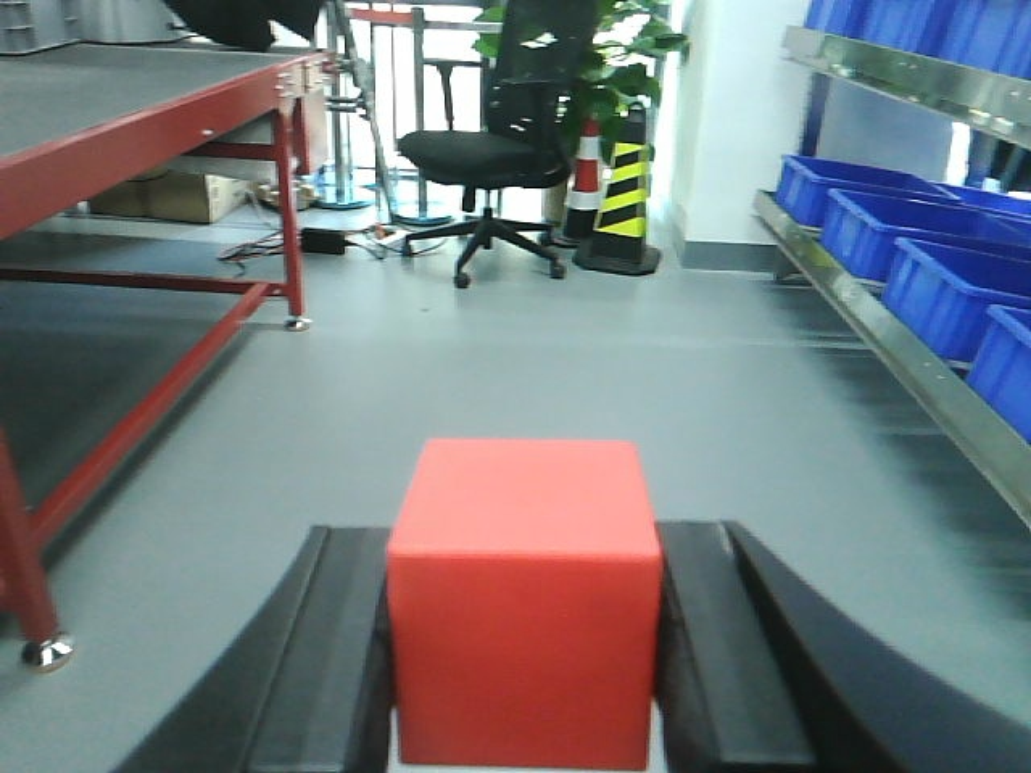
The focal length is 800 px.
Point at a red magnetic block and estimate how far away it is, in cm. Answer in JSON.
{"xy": [524, 554], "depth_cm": 9.1}
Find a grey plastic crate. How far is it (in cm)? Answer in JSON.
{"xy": [29, 36], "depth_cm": 215.9}
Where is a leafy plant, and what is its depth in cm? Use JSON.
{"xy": [635, 36], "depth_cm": 343.0}
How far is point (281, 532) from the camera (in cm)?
163.1
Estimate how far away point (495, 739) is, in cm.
10.1
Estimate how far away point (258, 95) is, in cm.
206.9
